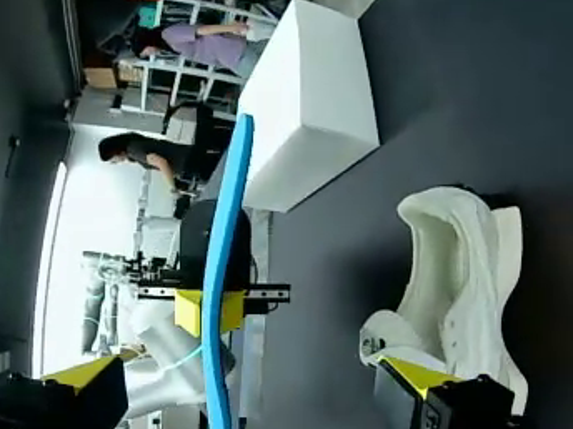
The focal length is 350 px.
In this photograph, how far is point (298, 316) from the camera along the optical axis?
2.335 ft

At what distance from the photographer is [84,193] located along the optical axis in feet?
14.12

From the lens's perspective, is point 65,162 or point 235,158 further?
point 65,162

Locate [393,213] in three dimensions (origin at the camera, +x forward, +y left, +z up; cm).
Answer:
(48.4, -15.4, 0.2)

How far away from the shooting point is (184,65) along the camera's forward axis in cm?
385.6

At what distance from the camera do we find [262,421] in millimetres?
787

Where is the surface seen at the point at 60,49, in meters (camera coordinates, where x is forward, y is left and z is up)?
(3.477, 2.841, 2.223)

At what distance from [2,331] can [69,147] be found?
284.4cm

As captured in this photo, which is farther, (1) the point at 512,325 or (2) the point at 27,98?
(2) the point at 27,98

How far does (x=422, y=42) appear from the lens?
0.45 meters

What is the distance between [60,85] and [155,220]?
250.8 centimetres

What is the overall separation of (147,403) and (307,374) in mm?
316

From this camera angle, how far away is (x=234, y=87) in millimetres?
4653

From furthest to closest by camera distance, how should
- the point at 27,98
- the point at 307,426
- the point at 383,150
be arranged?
the point at 27,98
the point at 307,426
the point at 383,150

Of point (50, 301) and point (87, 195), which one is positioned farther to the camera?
point (87, 195)

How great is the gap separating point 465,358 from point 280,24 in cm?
65.1

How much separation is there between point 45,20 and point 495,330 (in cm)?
446.3

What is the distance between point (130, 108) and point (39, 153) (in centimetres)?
153.4

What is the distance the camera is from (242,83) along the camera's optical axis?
4.21m

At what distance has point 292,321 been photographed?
2.403 feet

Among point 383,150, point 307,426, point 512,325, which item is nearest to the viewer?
point 512,325

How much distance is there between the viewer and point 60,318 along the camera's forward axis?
12.536ft

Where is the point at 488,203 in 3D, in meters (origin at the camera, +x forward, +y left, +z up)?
(0.332, -0.218, 0.014)
